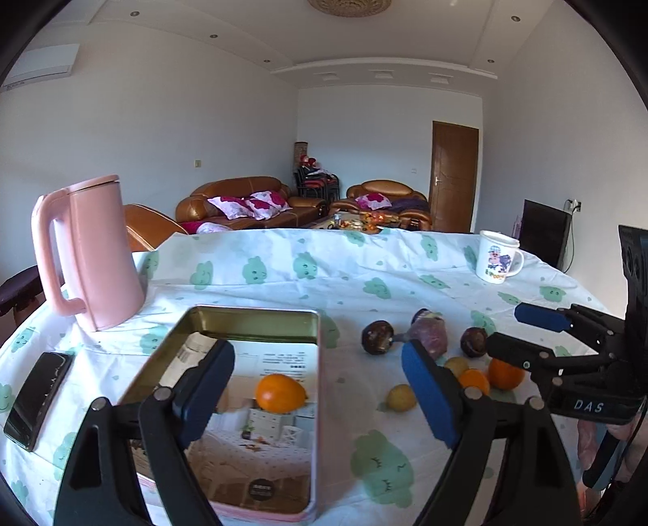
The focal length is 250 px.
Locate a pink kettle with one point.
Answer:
(91, 259)

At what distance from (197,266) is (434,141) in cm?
457.6

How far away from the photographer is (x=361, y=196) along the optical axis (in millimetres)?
3753

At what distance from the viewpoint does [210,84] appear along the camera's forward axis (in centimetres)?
221.9

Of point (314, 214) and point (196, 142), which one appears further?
point (314, 214)

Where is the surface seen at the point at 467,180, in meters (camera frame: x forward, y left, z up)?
(3.590, -2.696, 1.722)

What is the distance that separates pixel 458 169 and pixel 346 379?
182.47 inches

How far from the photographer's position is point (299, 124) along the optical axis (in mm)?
4301

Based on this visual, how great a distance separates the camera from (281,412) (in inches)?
6.99

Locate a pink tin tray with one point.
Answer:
[318, 364]

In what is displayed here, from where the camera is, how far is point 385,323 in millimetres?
257

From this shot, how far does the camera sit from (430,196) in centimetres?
395.7

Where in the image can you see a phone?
(39,393)

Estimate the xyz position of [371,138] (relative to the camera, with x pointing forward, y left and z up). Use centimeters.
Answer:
(394.2, -98.7, 252.5)

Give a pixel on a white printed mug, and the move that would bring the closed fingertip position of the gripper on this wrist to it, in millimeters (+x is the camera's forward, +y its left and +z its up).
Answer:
[498,257], offset (280, -376, 75)

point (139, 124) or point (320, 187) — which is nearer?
point (139, 124)

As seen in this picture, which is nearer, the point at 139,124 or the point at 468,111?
the point at 139,124

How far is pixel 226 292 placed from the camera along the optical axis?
0.378 meters

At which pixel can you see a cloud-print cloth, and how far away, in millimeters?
(365, 283), 428 millimeters

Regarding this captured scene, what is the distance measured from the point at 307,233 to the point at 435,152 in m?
4.348

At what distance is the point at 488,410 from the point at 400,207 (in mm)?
3774

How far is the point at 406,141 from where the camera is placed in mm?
3743
